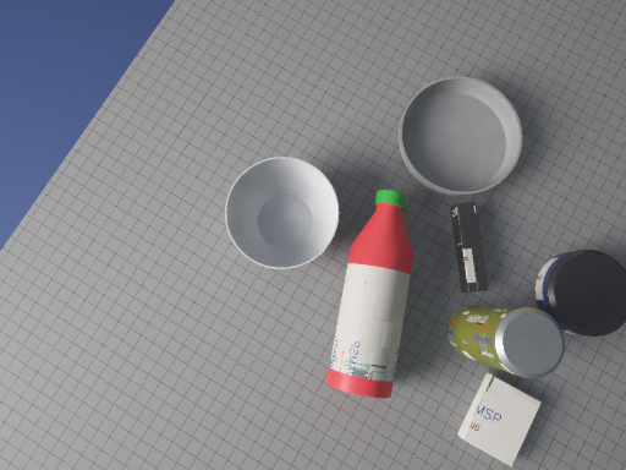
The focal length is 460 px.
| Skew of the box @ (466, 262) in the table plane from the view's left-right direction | 85° |
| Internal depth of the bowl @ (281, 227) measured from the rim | 5.1 cm |
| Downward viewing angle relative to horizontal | 82° |
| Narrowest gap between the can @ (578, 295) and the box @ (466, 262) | 5.6 cm |
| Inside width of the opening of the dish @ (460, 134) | 12.3 cm |
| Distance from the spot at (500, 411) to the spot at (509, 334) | 14.8 cm |
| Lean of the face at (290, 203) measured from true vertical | 90° |
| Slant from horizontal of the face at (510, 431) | 0° |
